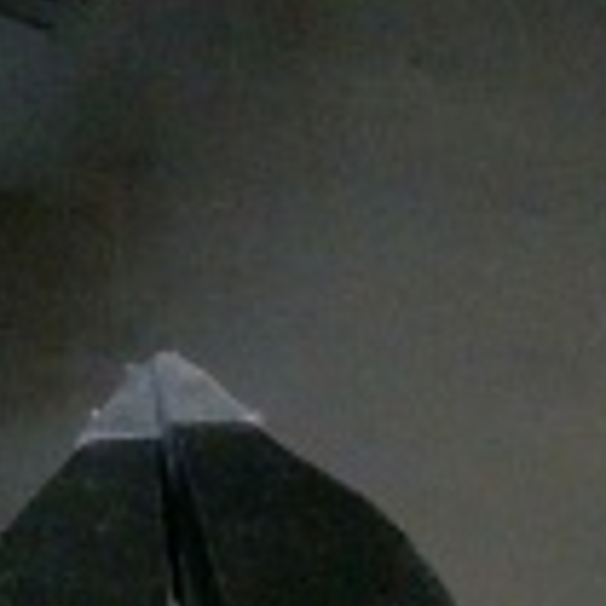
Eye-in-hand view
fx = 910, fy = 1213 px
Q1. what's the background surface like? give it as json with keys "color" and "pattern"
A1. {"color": "greyish brown", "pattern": "plain"}

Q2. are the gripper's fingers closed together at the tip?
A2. yes, they look closed

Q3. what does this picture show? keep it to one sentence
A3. a dim, blurry view of a dark gripper with pale tips pressed together, in front of a plain greyish-brown surface.

Q4. is the point located at (493, 158) closer than 200 mm to the camera
A4. nope

